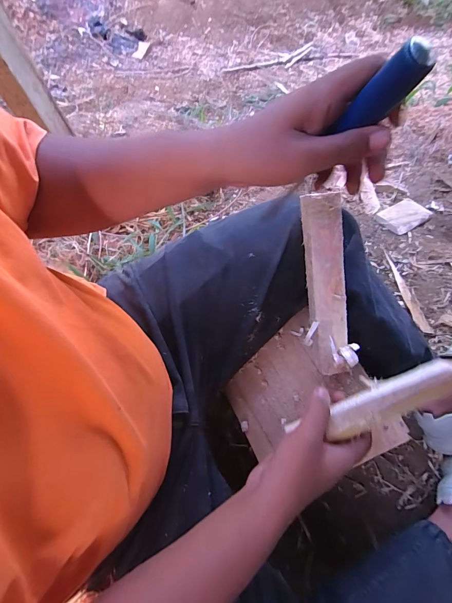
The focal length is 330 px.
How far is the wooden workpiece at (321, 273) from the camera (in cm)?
41.3
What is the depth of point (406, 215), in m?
0.975
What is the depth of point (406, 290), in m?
0.803
